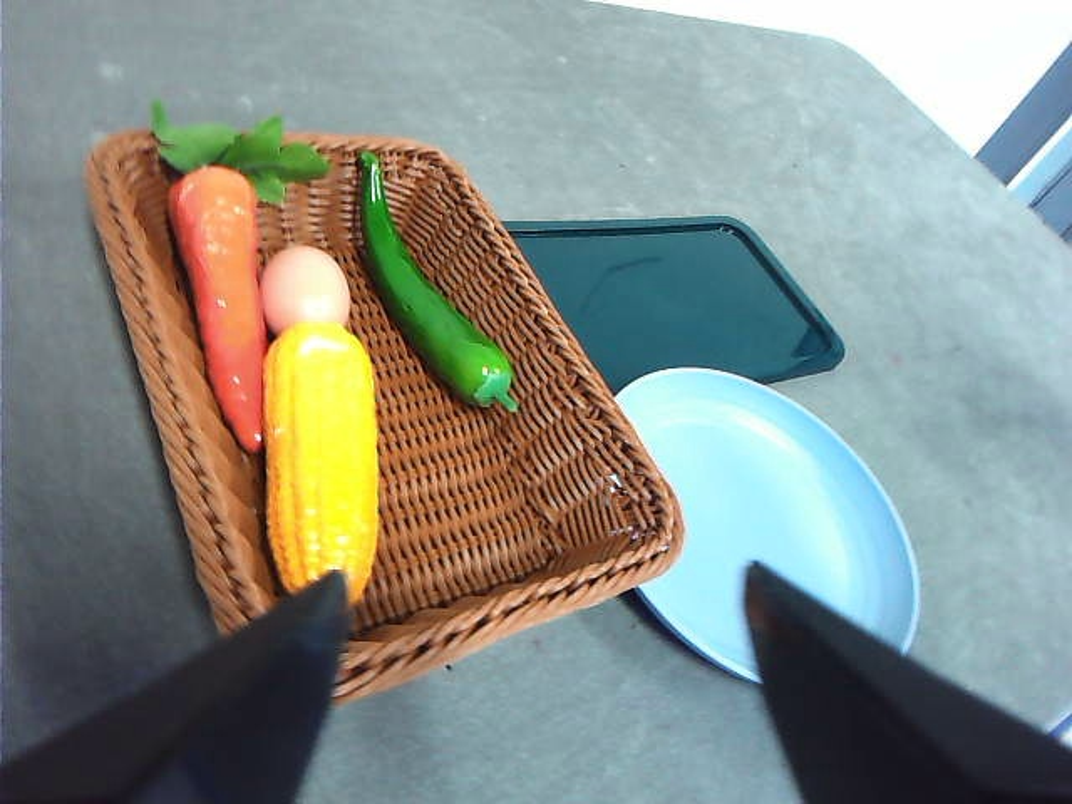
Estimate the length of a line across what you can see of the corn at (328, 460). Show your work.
Actual span ≈ 4.3 cm
Edge pixels: (267, 462), (376, 460)
Span in the image = √((376 - 267)² + (462 - 460)²) = 109 px
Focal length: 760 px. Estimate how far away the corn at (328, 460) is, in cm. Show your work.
Distance from the camera = focal length × actual span / span in the image = 760 × 4.3 / 109 = 30.0 cm
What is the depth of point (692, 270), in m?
0.589
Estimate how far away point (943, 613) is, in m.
0.461
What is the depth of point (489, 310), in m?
0.421
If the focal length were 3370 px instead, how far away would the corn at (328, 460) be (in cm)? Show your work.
Distance from the camera = focal length × actual span / span in the image = 3370 × 4.3 / 109 = 132.9 cm
